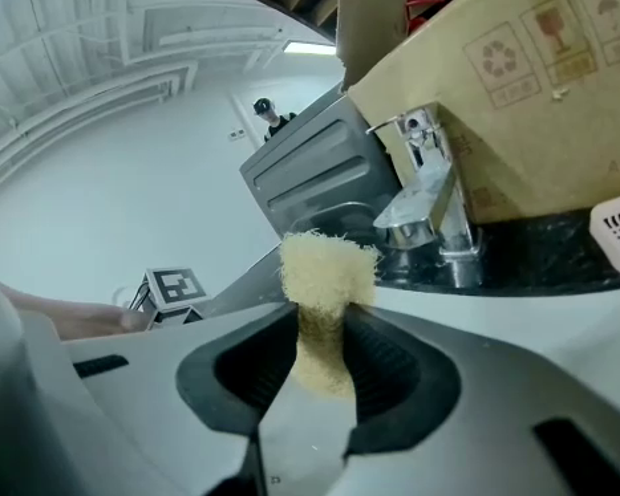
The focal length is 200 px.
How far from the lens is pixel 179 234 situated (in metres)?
1.85

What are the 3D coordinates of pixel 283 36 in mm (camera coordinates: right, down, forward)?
(-368, -2587, 1647)

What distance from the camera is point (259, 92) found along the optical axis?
85.32 inches

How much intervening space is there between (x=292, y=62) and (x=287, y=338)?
3744 mm

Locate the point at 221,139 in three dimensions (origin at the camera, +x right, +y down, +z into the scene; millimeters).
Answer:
(-1046, -1208, 1991)

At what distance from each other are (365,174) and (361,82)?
0.836ft

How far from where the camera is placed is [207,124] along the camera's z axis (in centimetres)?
188.7

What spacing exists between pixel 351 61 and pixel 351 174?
10.73 inches

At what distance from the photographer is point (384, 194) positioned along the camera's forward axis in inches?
17.18

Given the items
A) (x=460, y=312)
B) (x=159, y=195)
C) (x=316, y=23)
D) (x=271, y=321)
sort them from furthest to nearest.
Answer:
(x=159, y=195)
(x=316, y=23)
(x=460, y=312)
(x=271, y=321)

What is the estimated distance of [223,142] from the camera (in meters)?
2.01

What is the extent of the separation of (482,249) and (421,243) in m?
0.15

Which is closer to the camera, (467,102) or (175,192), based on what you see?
(467,102)

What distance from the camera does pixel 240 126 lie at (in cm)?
209.7

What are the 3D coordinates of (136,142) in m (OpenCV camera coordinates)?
(-1.809, -0.985, 1.504)

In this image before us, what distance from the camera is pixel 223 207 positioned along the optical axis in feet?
6.78

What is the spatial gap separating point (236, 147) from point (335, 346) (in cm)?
248.6

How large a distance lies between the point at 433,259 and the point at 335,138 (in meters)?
0.34

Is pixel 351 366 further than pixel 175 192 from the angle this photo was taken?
No

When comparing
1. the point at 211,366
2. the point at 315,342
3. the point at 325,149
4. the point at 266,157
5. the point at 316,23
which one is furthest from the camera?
the point at 316,23

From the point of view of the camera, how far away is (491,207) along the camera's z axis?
0.622ft

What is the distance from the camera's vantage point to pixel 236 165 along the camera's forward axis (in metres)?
2.11

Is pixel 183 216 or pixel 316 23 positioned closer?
pixel 316 23
